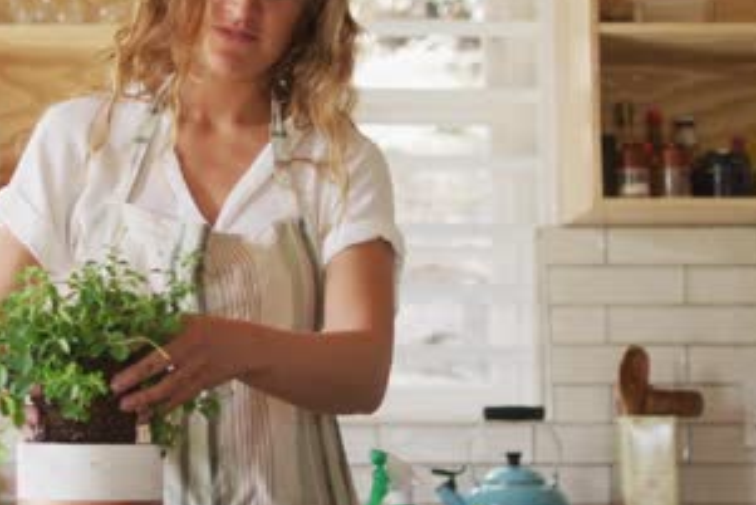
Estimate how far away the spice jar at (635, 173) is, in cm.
430.5
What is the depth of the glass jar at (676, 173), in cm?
433.2
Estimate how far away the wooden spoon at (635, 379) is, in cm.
444.5
